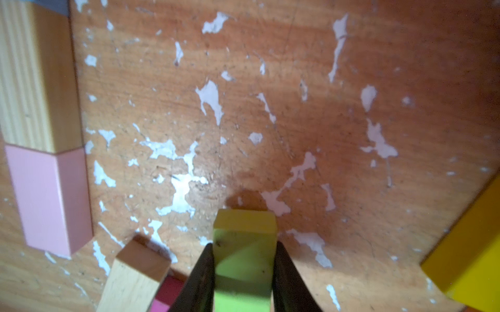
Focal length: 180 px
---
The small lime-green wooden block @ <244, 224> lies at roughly 0.082 m from the camera.
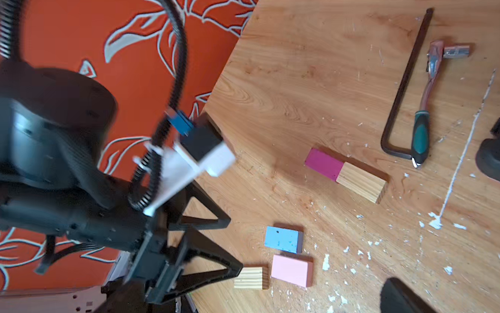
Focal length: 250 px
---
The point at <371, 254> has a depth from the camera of 0.305 m.
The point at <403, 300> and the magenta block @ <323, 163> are 0.296 m apart.
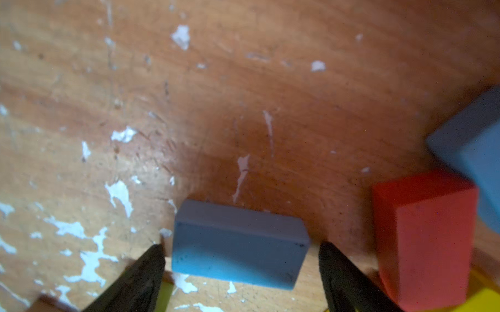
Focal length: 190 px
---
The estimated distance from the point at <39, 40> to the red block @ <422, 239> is 0.165 m.
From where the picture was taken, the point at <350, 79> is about 0.071 m away.
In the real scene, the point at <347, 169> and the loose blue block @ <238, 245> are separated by 0.057 m, point to point.
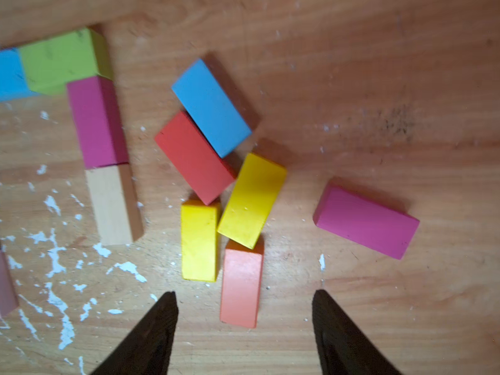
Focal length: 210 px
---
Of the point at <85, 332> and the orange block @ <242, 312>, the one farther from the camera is the point at <85, 332>.
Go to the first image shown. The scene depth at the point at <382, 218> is 0.089 m.
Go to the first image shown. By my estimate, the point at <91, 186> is 0.107 m from the camera.
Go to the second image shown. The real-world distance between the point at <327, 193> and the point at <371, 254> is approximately 0.094 m.
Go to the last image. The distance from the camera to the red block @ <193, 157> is 0.152 m.
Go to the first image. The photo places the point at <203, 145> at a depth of 0.092 m.
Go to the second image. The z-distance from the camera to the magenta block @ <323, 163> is 0.369 m.
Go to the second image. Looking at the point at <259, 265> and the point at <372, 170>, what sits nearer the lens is the point at <372, 170>.
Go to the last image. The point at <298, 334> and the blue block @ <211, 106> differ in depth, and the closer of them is the blue block @ <211, 106>.
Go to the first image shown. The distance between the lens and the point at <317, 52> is 0.075 m.
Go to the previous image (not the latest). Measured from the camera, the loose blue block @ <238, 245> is 0.080 m away.
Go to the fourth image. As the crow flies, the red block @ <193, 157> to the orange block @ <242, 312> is 0.120 m.
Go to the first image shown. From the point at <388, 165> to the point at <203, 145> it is 0.090 m.
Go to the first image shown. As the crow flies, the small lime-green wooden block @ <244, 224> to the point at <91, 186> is 0.098 m.
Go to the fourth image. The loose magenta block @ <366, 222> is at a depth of 0.145 m.
